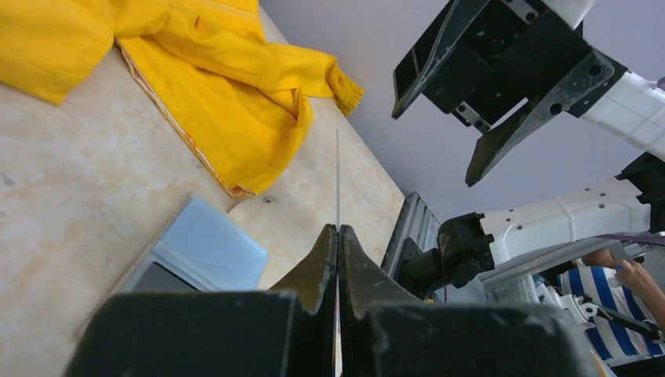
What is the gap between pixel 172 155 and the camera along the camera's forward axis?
338 mm

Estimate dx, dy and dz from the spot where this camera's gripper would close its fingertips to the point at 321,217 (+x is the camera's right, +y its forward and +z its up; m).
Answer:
(-0.023, 0.335, -0.022)

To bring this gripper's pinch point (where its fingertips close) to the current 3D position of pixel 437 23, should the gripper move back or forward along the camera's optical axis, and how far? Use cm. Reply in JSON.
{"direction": "forward", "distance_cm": 9.9}

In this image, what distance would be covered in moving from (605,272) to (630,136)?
4.943ft

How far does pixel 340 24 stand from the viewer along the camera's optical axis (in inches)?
30.10

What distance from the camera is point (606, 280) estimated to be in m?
1.464

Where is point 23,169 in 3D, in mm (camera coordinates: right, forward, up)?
(-219, 233, 13)

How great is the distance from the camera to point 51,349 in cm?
19.7

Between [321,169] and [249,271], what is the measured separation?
0.858 feet

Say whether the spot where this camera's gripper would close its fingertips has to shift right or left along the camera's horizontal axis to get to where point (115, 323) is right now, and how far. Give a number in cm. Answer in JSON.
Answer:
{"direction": "left", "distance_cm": 2.1}

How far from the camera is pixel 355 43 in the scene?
2.525 feet

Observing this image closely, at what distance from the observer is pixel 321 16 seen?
770 millimetres

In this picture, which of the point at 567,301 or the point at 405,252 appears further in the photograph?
the point at 567,301

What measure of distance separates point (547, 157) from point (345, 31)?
1.737 ft

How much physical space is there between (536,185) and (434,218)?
0.793 ft

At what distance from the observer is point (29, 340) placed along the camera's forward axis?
0.192m

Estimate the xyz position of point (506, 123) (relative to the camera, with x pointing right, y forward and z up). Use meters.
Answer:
(0.123, 0.246, 0.047)

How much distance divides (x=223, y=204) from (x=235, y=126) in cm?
11.6

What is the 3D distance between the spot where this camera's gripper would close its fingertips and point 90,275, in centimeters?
19.4

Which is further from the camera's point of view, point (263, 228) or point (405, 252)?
point (405, 252)

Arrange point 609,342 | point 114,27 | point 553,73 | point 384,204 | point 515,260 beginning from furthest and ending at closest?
point 609,342
point 515,260
point 384,204
point 114,27
point 553,73

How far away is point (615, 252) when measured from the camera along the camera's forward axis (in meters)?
0.928

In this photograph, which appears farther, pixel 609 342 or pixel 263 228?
pixel 609 342

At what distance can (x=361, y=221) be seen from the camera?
0.567m

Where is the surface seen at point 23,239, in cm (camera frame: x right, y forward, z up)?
(-20.0, 21.4, -3.3)

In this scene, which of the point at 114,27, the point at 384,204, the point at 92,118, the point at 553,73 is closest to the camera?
the point at 553,73
